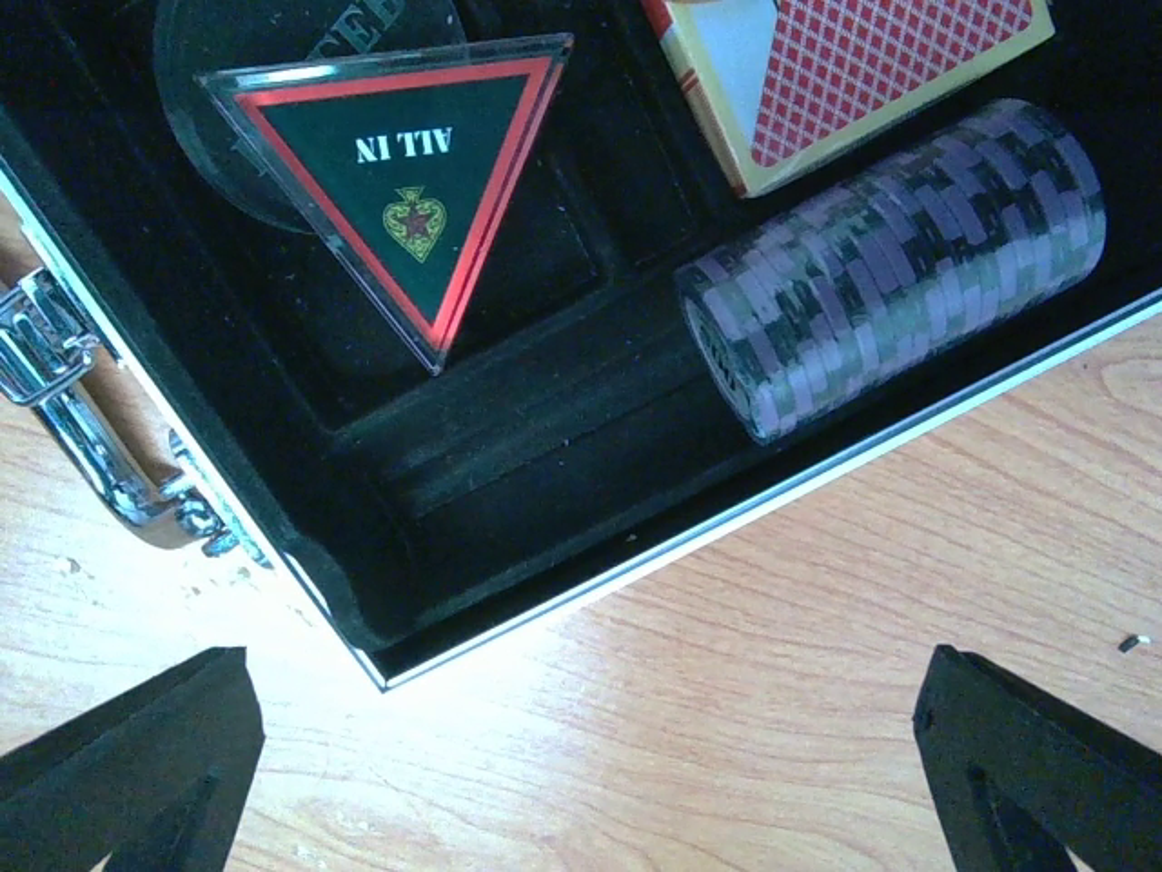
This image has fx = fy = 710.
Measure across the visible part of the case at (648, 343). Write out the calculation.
True size: about 19.2 cm
Edge pixels: (106, 343), (1093, 343)
Size in pixels = 1093 - 106 = 987 px
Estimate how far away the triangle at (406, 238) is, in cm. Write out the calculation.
True size: about 5.8 cm
Edge pixels: (386, 55), (420, 357)
Size in pixels = sqrt((420 - 386)^2 + (357 - 55)^2) = 304 px
Depth = focal length * true size / size in pixels = 710 * 5.8 / 304 = 13.5 cm
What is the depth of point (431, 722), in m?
0.196
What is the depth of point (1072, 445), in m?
0.185
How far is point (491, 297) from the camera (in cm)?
15.6
